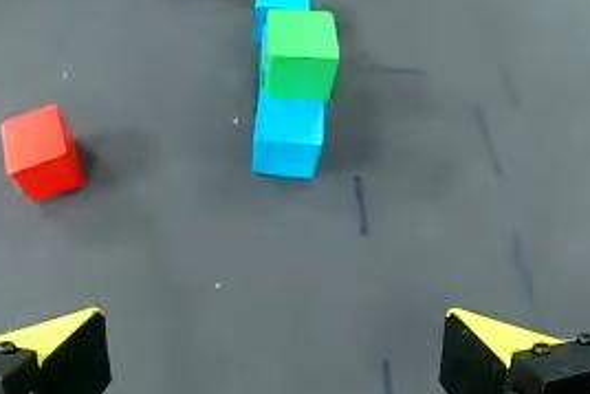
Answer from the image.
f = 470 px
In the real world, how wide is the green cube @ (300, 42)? 3.1 cm.
